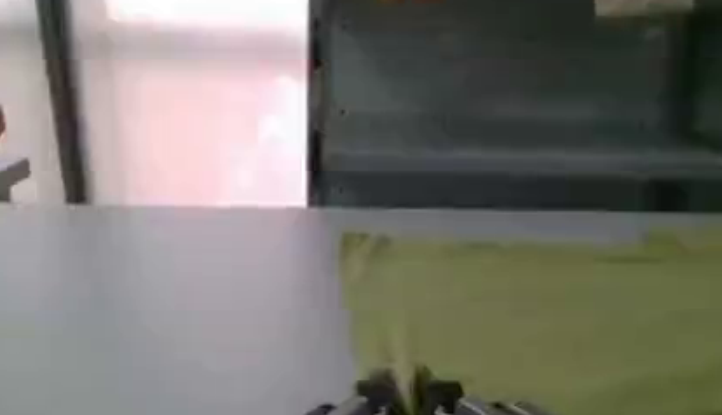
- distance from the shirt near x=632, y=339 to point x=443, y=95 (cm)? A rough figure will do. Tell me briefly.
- The distance separating the shirt near x=632, y=339 and point x=443, y=95 is roughly 116 cm.
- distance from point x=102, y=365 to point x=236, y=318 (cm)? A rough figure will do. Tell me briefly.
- The distance separating point x=102, y=365 and point x=236, y=318 is roughly 8 cm.
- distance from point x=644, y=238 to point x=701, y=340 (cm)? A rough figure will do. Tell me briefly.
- The distance separating point x=644, y=238 and point x=701, y=340 is roughly 19 cm.
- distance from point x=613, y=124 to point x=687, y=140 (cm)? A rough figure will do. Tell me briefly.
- The distance separating point x=613, y=124 and point x=687, y=140 is roughly 18 cm.
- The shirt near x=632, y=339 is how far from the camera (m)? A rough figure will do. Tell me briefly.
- The shirt near x=632, y=339 lies at roughly 0.34 m from the camera.
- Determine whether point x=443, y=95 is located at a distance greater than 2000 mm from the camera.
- Nope
